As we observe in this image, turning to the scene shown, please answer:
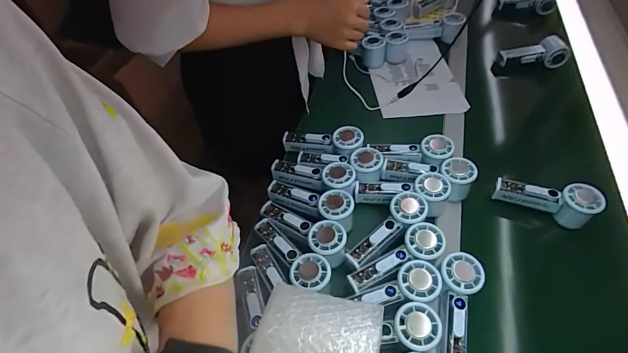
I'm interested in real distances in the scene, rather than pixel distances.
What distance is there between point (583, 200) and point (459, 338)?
309 millimetres

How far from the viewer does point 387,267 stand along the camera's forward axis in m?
0.50

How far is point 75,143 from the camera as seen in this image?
0.17m

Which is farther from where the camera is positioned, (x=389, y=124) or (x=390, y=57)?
(x=390, y=57)

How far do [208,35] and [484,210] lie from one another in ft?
1.94

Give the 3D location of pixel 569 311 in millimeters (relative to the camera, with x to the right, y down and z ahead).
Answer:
(486, 257, 659)

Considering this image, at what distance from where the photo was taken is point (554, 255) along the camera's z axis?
0.65 meters

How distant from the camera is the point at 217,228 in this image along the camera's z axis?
251 millimetres

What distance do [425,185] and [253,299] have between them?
32.5cm

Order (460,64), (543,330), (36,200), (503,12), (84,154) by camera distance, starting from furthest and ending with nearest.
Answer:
1. (503,12)
2. (460,64)
3. (543,330)
4. (84,154)
5. (36,200)

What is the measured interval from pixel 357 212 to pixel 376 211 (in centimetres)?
3.4

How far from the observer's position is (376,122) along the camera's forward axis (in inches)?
30.57

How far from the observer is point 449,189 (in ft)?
1.85

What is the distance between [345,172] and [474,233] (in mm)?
335

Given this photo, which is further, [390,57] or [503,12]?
[503,12]

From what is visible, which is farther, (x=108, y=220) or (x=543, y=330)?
(x=543, y=330)

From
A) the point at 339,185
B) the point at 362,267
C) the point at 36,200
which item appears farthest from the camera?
the point at 339,185

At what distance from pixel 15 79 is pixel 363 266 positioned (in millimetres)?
451

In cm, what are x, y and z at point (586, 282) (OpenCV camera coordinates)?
(49.8, 19.3, 63.4)

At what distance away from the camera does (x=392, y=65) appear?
86.2 centimetres

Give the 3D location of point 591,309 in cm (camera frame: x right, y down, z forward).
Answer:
(51.0, 24.4, 63.6)

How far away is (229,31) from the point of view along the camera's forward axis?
509mm

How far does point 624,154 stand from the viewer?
18.3 cm
